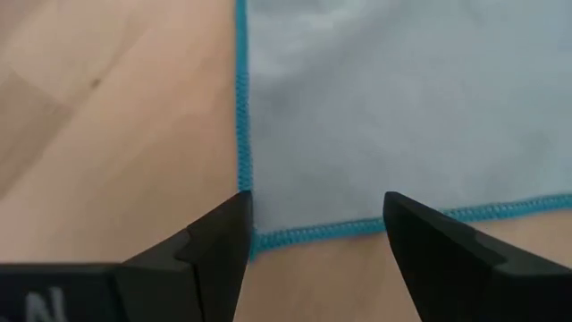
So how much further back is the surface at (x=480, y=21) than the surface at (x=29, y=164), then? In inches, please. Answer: 1.2
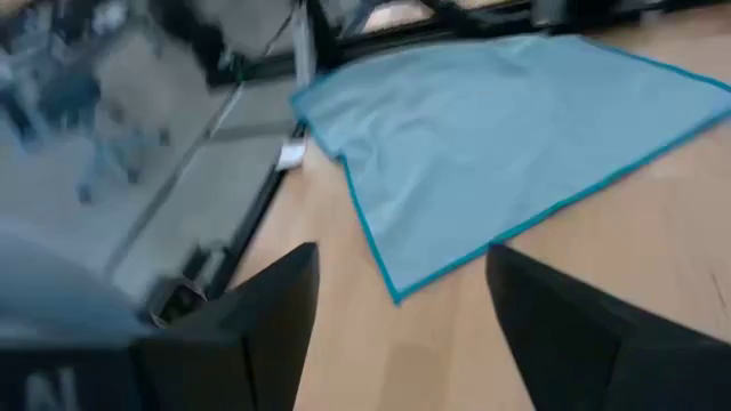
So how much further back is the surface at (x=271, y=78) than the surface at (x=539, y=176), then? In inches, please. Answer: 13.8
